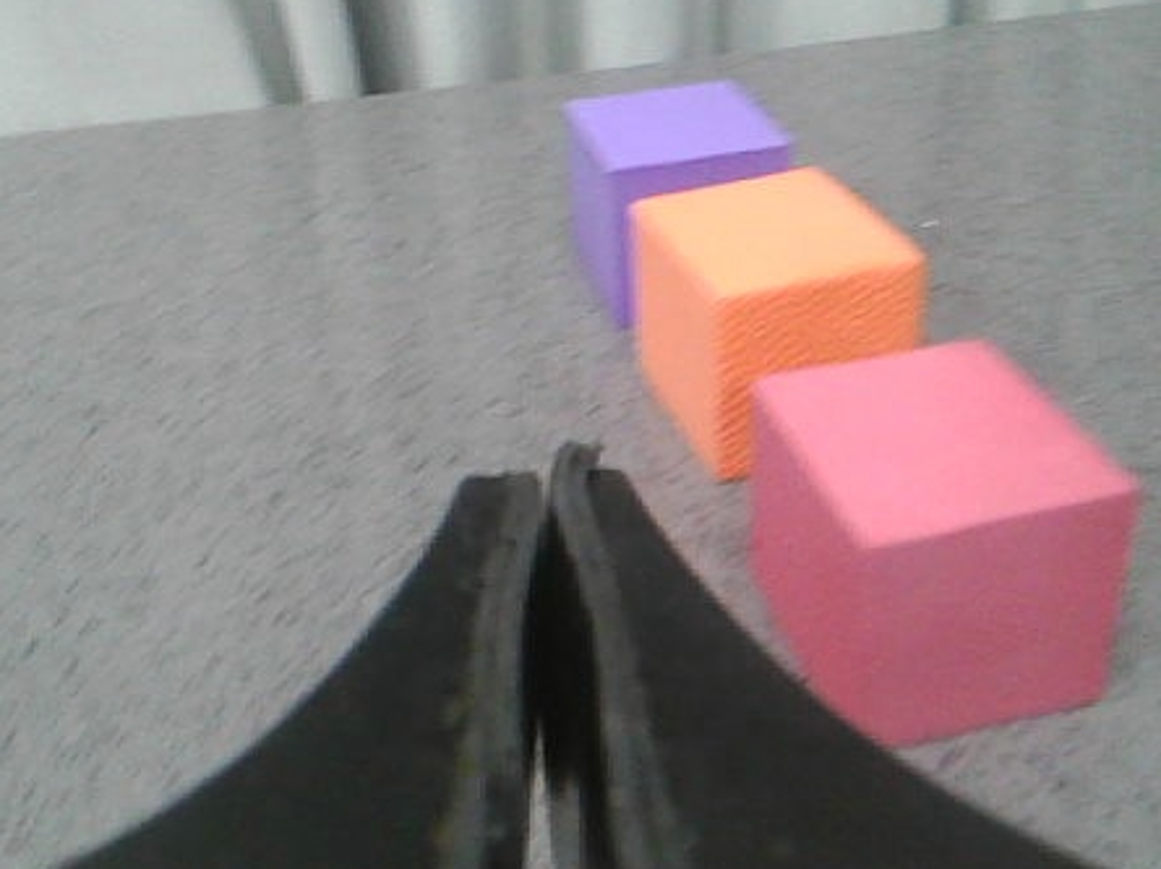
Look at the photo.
the pinkish-red cube at (x=940, y=525) physical width = 8.6 cm
